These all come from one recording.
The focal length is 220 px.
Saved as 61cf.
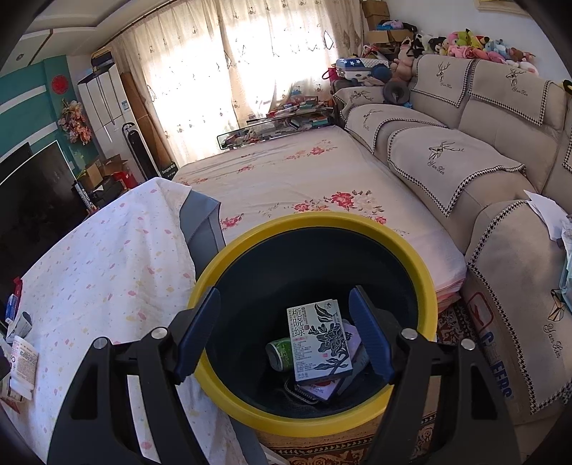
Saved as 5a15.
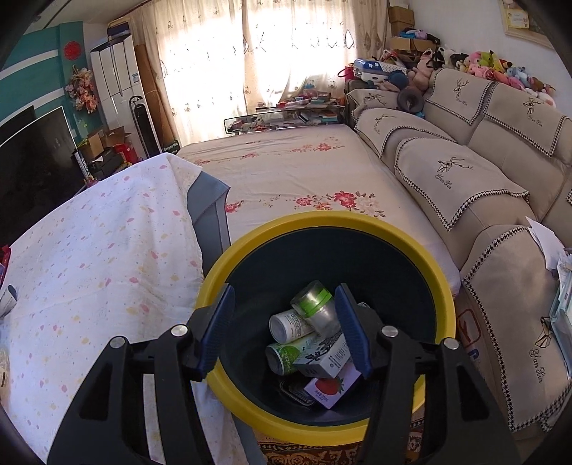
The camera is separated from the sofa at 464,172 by 63.6 centimeters.
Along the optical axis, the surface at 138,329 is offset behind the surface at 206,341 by 5.0 centimeters.
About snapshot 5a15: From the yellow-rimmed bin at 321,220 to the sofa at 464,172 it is 82.2 centimeters.
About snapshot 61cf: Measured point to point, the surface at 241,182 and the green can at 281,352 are 134.4 centimeters apart.
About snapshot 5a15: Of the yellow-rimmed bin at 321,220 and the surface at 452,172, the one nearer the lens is the yellow-rimmed bin at 321,220.
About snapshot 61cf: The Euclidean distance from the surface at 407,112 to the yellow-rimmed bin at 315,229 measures 148.5 centimeters.
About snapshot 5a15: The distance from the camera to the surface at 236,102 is 220.4 centimeters.
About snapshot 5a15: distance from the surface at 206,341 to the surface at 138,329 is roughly 9.6 centimeters
